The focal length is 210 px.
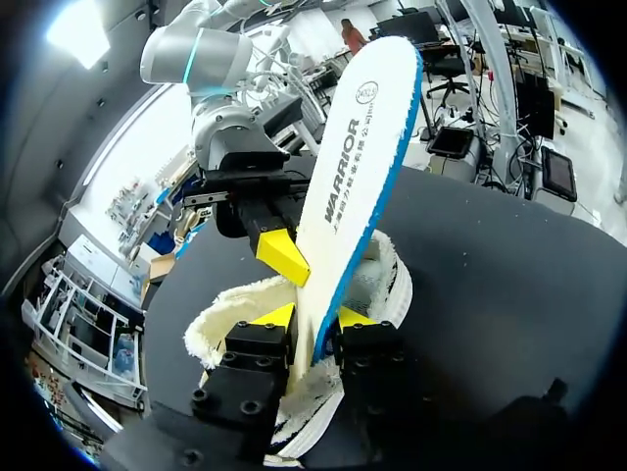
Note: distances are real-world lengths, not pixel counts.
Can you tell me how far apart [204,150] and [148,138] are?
15.184 ft

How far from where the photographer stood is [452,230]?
0.553 ft

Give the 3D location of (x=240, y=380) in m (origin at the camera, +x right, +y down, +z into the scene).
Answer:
(-0.027, 0.054, 0.056)

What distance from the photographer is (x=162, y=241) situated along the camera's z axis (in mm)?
3092

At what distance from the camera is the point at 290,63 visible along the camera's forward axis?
122.1 centimetres

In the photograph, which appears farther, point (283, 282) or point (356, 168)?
point (283, 282)

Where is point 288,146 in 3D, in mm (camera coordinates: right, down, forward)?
(-269, -830, 1938)

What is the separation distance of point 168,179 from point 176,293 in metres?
4.224

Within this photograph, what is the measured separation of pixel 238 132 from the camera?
20.0cm

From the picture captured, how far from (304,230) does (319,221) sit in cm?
2.0

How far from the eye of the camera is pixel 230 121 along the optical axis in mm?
207

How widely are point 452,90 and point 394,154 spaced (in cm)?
267.2

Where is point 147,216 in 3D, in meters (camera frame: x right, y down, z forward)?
(-3.368, -0.276, 3.143)

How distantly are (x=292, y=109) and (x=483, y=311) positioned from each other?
1382 mm

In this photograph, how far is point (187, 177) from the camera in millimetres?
3365

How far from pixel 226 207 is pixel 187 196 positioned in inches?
1.97

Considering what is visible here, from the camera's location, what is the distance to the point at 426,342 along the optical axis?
0.412 feet

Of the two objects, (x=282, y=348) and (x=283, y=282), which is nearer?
(x=282, y=348)

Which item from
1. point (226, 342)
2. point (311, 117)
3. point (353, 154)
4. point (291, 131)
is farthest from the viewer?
point (291, 131)

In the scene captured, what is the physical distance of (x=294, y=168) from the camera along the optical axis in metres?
0.426

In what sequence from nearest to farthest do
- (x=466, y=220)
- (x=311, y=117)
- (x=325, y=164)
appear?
(x=325, y=164)
(x=466, y=220)
(x=311, y=117)

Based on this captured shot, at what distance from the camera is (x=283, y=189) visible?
0.620 ft

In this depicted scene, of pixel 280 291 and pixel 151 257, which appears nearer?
pixel 280 291
